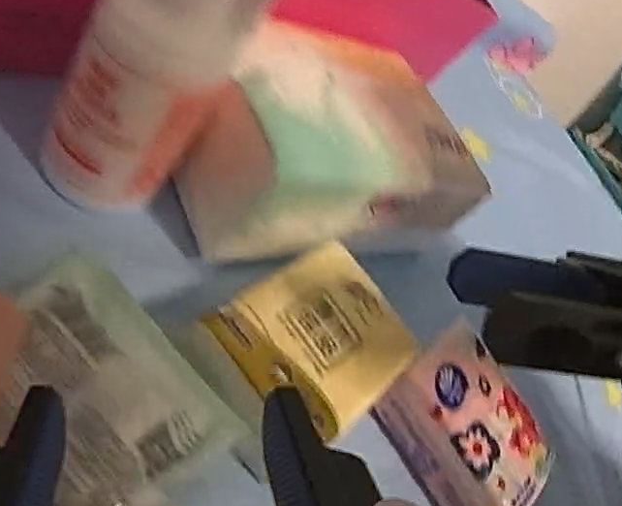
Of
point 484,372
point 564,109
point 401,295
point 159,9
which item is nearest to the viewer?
point 159,9

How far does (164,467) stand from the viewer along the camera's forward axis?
5.71 inches

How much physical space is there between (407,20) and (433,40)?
0.029 meters

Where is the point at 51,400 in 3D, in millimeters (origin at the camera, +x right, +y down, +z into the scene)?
(-48, 29, 103)

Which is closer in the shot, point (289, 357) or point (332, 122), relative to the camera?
point (289, 357)

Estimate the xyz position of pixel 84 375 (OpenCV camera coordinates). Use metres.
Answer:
(-0.058, 0.032, 0.144)

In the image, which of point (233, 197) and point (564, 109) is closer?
point (233, 197)

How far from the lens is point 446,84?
0.443 metres

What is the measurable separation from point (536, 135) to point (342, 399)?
41.6 centimetres

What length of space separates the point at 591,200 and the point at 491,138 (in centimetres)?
14.6

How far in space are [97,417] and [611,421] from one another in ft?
1.018

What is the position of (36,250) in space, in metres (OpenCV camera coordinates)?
(-0.084, -0.001, 0.170)

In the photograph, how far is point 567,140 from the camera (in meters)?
0.567

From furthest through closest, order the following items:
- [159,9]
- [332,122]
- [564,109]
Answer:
[564,109]
[332,122]
[159,9]

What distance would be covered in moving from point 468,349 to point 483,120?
271mm

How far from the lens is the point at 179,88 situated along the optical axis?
15.8cm

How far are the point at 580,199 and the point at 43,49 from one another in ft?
1.457

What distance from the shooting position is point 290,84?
0.194 meters

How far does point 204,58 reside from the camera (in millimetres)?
153

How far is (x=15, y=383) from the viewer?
0.429 feet

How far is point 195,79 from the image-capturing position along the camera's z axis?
157 mm

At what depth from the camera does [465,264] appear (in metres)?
0.196

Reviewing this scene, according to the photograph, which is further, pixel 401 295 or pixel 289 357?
pixel 401 295
